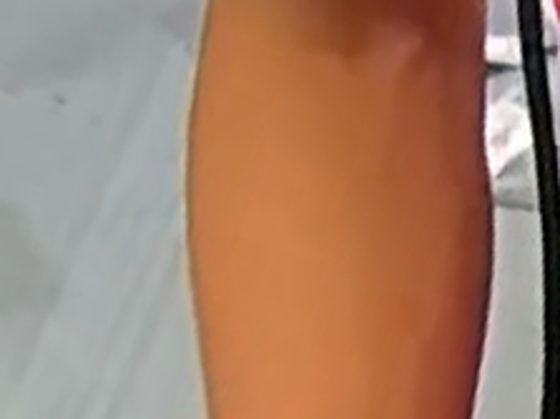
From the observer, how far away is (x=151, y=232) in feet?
2.79

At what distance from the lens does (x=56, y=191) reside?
883 millimetres

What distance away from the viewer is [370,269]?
16.18 inches

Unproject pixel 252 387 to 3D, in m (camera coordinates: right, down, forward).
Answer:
(-0.006, 0.040, 0.417)

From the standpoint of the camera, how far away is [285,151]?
41.5cm

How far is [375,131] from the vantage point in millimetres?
417

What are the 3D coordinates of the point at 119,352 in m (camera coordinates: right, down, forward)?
(-0.068, 0.061, 0.774)

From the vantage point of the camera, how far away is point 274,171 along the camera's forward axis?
41.6 centimetres

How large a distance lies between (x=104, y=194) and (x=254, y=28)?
470mm

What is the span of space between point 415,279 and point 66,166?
1.667 feet

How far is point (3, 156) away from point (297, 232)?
1.706ft

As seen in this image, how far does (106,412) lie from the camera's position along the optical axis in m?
0.74

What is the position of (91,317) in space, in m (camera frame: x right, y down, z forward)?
(-0.082, 0.047, 0.797)

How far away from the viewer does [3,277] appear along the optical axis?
32.29 inches

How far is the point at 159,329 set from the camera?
2.571 feet

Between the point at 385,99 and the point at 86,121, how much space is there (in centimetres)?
54.1
